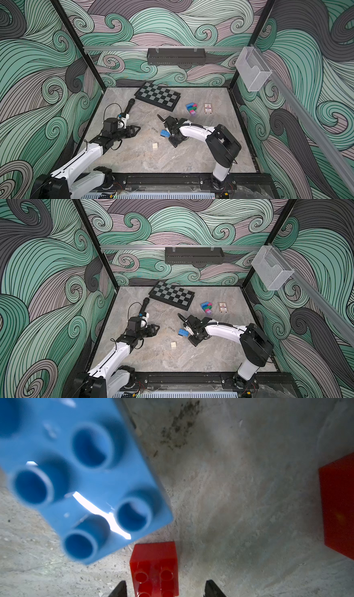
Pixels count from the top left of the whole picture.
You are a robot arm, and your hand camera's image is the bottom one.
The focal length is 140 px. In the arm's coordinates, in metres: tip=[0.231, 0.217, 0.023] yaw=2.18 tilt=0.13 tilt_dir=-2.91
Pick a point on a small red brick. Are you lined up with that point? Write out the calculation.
Small red brick: at (155, 571)
Spot straight below the gripper: (164, 587)
Offset right in the image ≈ -0.007 m
Offset up in the image ≈ 0.016 m
Image right, in the arm's axes = (cos(yaw), sin(yaw)) = (cos(2.18), sin(2.18)) = (-0.572, 0.820)
Image up, in the arm's axes = (-sin(yaw), cos(yaw)) = (-0.820, -0.572)
Move = offset right × image right + offset up × image up = -0.007 × (-0.572, 0.820) + 0.016 × (-0.820, -0.572) = (-0.009, -0.015) m
New position = tip + move = (0.231, 0.217) + (-0.009, -0.015) = (0.222, 0.202) m
Distance to move = √((-0.009)² + (-0.015)²) = 0.017 m
Lined up (within 0.02 m)? 0.017 < 0.02, so yes
